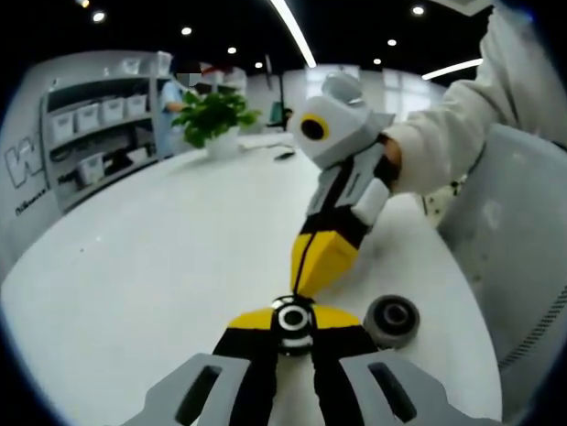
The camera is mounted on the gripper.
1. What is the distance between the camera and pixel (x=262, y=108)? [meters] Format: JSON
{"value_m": 4.518}
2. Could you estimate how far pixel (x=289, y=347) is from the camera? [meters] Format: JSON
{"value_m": 0.098}
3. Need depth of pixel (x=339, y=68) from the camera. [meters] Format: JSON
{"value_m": 3.930}
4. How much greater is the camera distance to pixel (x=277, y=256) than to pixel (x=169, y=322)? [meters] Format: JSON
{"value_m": 0.076}
